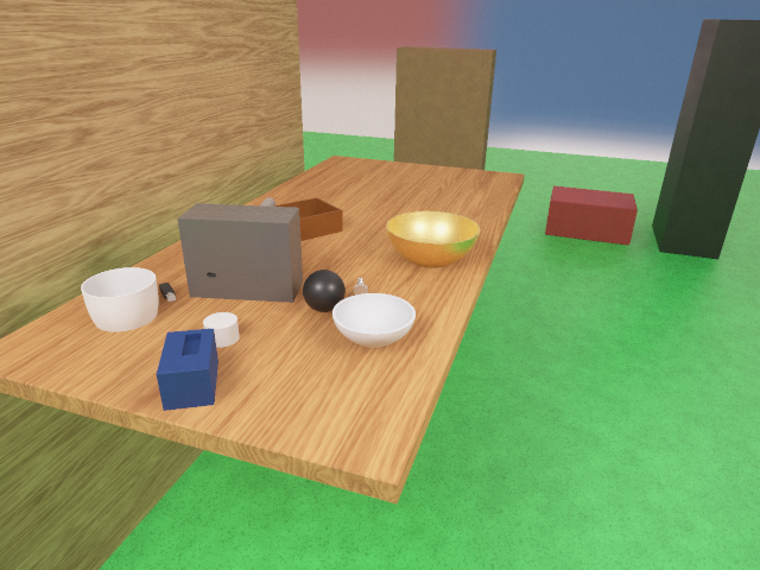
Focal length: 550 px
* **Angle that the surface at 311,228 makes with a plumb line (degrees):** 0 degrees
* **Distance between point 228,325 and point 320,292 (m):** 0.143 metres
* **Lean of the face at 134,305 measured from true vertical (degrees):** 3 degrees
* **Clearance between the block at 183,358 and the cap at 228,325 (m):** 0.035 metres
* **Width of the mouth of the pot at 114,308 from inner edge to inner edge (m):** 0.098 metres
